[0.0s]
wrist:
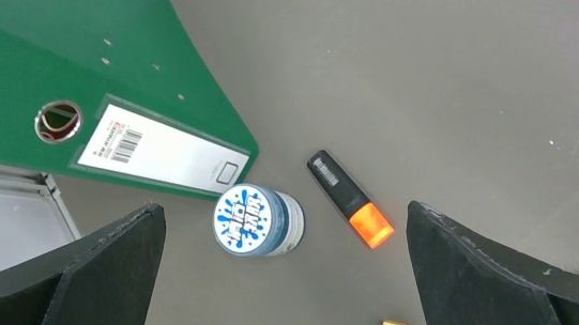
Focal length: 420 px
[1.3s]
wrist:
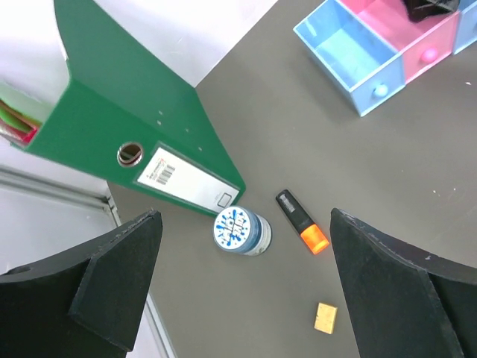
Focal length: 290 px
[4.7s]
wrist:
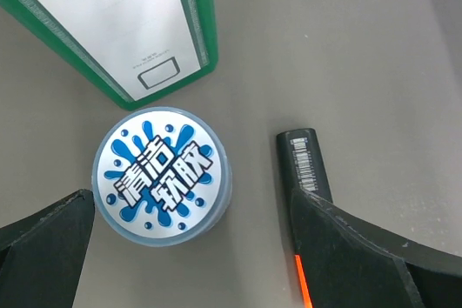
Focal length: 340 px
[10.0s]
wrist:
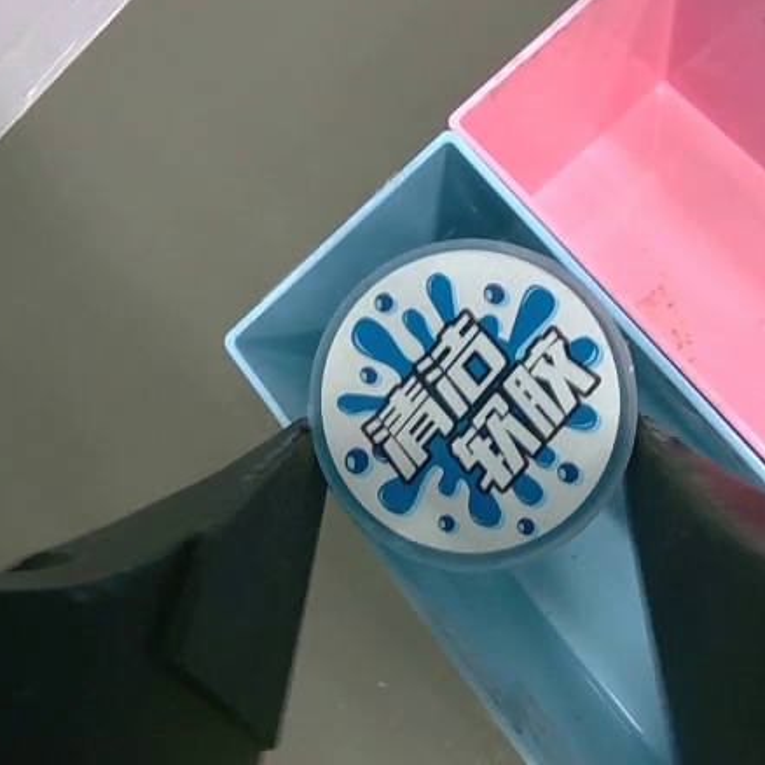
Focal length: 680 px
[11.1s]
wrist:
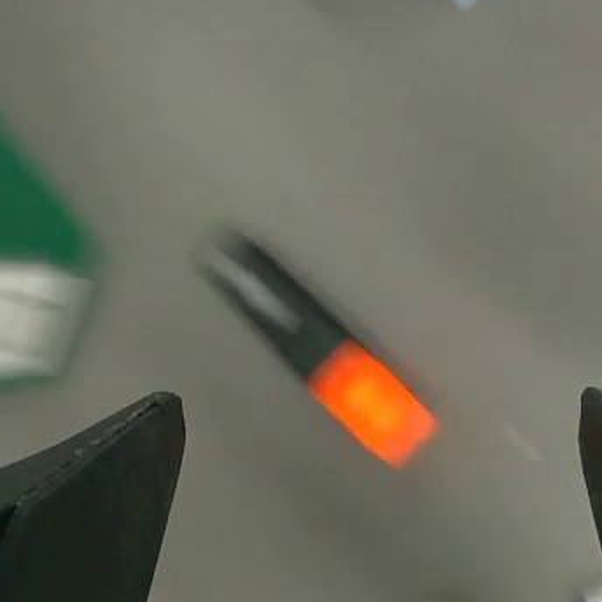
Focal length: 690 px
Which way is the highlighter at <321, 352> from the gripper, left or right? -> left
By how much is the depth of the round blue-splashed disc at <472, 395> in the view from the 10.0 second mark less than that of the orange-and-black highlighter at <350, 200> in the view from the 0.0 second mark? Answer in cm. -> 25.4 cm
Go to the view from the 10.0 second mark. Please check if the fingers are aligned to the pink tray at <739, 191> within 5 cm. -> no
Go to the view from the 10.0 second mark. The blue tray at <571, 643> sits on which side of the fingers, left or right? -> right
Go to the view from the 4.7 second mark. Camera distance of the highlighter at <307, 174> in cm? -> 19.9 cm
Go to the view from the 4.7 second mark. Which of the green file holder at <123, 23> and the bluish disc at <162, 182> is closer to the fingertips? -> the bluish disc
